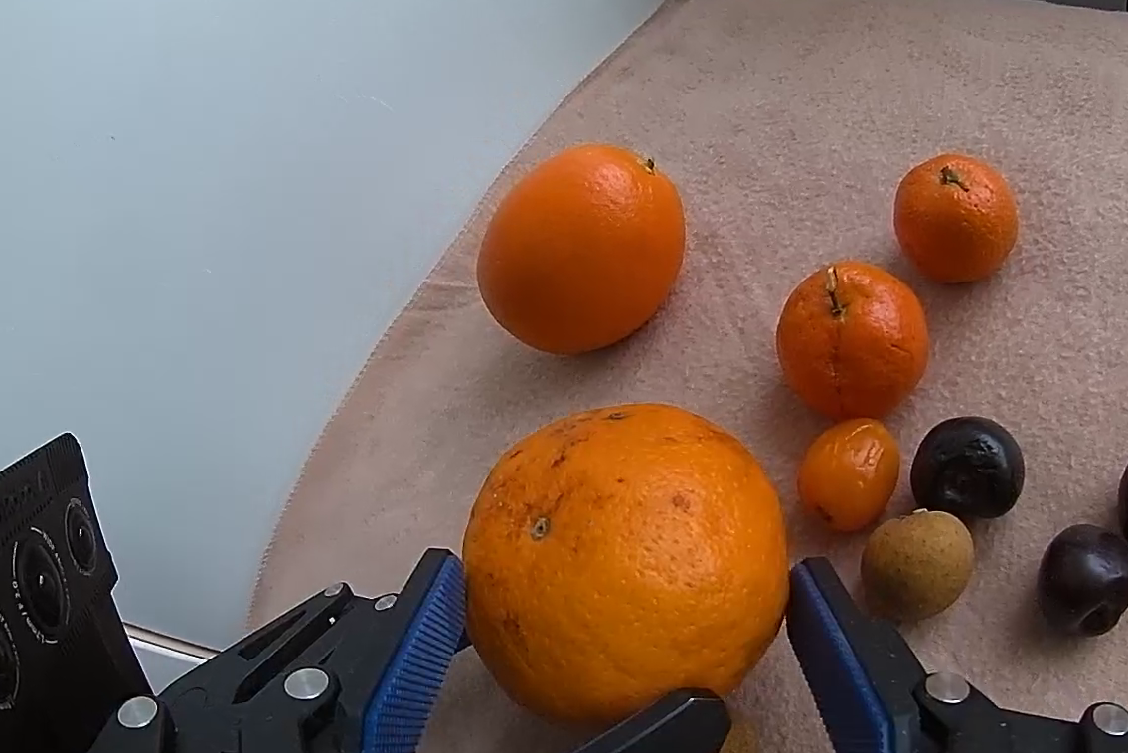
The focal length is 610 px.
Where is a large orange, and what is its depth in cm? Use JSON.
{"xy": [624, 549], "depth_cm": 10.2}
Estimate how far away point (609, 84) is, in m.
0.301
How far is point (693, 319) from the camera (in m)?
0.203
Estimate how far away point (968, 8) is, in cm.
19.3
